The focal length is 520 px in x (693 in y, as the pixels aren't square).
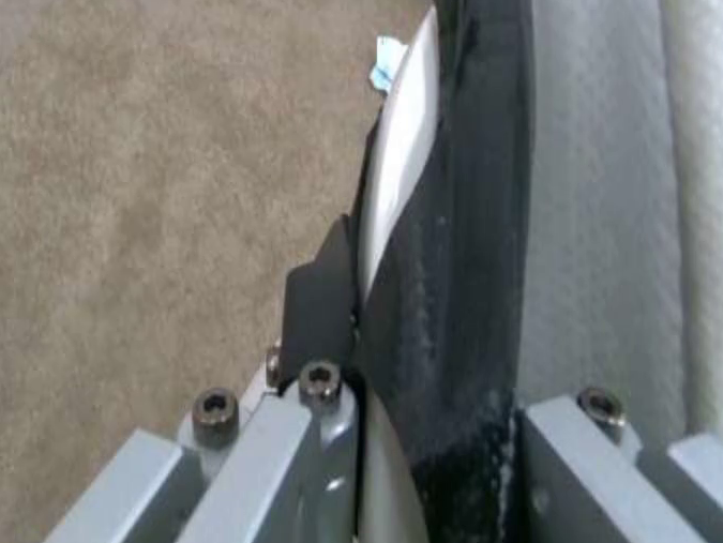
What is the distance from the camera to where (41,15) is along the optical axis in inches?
23.00

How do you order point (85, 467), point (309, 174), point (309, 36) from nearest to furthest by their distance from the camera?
1. point (85, 467)
2. point (309, 174)
3. point (309, 36)

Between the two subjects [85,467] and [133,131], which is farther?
[133,131]

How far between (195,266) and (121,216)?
0.283ft

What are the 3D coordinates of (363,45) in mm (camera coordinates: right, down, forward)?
(3, -285, 877)

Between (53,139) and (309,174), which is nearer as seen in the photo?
(53,139)

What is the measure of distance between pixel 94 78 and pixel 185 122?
0.359 ft

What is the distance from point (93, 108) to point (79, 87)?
0.085 feet

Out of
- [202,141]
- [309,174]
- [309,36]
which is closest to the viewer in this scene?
[202,141]

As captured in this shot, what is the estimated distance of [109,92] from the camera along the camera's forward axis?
1.930ft

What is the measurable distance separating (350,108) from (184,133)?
270 mm

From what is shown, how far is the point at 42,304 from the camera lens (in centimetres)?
46.2

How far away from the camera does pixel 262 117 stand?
696 millimetres

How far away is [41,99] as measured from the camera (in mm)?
542

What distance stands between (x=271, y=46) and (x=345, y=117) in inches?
5.31

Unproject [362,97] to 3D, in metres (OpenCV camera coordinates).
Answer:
(0.001, -0.204, 0.818)

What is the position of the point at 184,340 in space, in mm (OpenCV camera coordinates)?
(-179, 52, 518)

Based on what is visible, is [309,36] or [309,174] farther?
[309,36]

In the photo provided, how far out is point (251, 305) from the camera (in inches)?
22.53

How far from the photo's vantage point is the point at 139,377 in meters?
0.48

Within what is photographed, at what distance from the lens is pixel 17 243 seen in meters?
0.47

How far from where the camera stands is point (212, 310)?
0.55m

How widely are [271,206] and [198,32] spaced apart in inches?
8.85
